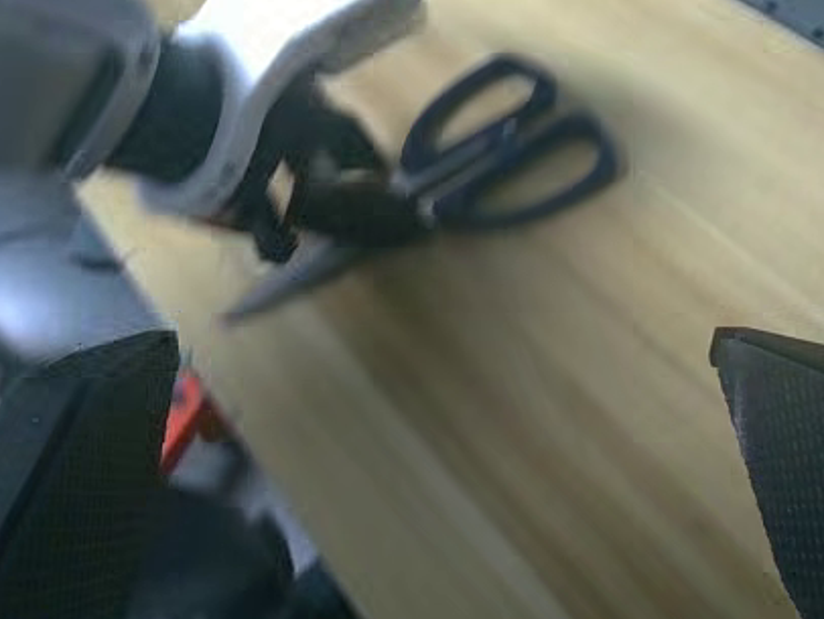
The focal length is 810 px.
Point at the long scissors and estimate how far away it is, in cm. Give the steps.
Pixel: (447, 179)
Edge pixels: (413, 207), (559, 115)
Apparent size = √((559 - 413)² + (207 - 115)²) = 173 px
Real size ≈ 7.7 cm
Depth = focal length · real size / apparent size = 810 · 7.7 / 173 = 36.1 cm
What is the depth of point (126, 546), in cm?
8.4
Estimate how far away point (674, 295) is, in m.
0.303
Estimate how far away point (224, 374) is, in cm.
33.0
